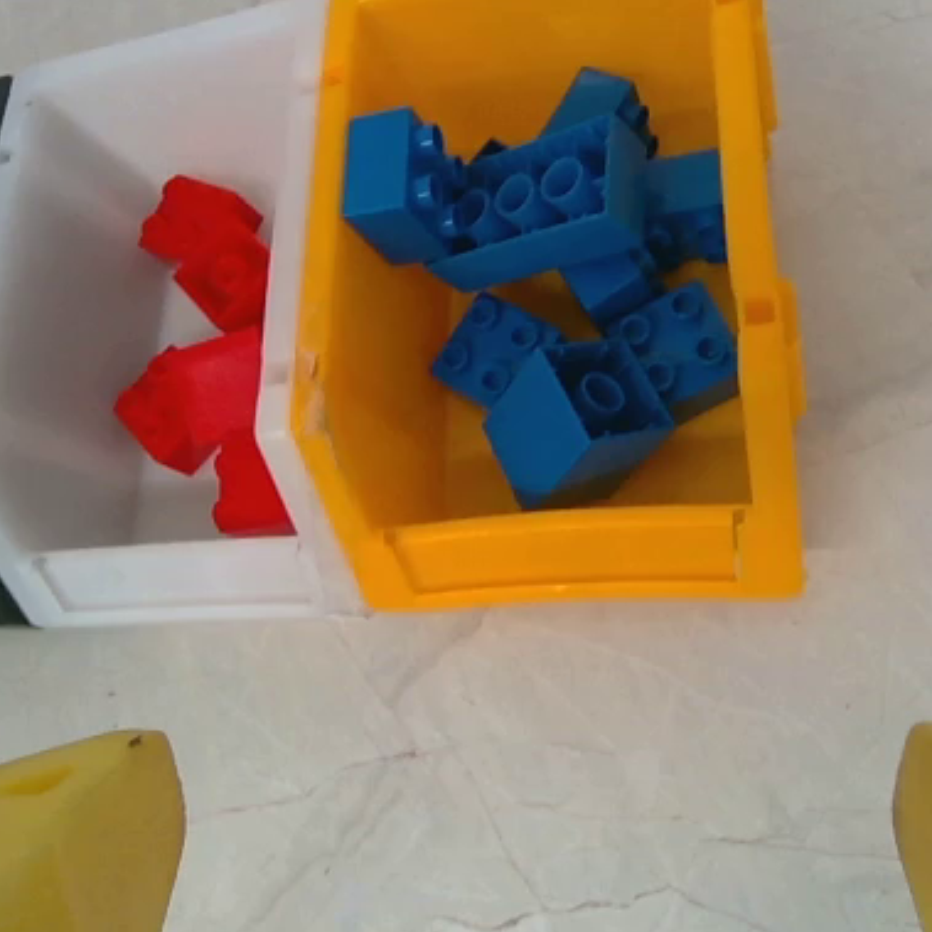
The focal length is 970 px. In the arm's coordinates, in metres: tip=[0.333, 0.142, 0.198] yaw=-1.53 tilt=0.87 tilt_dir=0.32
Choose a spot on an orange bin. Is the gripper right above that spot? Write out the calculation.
Orange bin: at (554, 554)
Where the gripper would land: (744, 781)
Gap right in the image ≈ -0.040 m
Gap up in the image ≈ 0.056 m
Image right, in the arm's axes = (cos(yaw), sin(yaw)) = (cos(-1.53), sin(-1.53)) = (0.041, -0.999)
Image up, in the arm's axes = (-sin(yaw), cos(yaw)) = (0.999, 0.041)
Move = gap right · image right + gap up · image up = -0.040 · (0.041, -0.999) + 0.056 · (0.999, 0.041) = (0.054, 0.042) m
Target = tip + move = (0.333, 0.142) + (0.054, 0.042) = (0.387, 0.184) m
Length of the move = √(0.054² + 0.042²) = 0.068 m
Lined up (within 0.02 m)? 0.068 ≥ 0.02, so no
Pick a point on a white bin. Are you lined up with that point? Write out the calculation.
White bin: at (114, 99)
Where the gripper would land: (744, 781)
Gap right in the image ≈ -0.181 m
Gap up in the image ≈ 0.215 m
Image right, in the arm's axes = (cos(yaw), sin(yaw)) = (cos(-1.53), sin(-1.53)) = (0.041, -0.999)
Image up, in the arm's axes = (-sin(yaw), cos(yaw)) = (0.999, 0.041)
Move = gap right · image right + gap up · image up = -0.181 · (0.041, -0.999) + 0.215 · (0.999, 0.041) = (0.207, 0.190) m
Target = tip + move = (0.333, 0.142) + (0.207, 0.190) = (0.540, 0.332) m
Length of the move = √(0.207² + 0.190²) = 0.281 m
Lined up (within 0.02 m)? 0.281 ≥ 0.02, so no
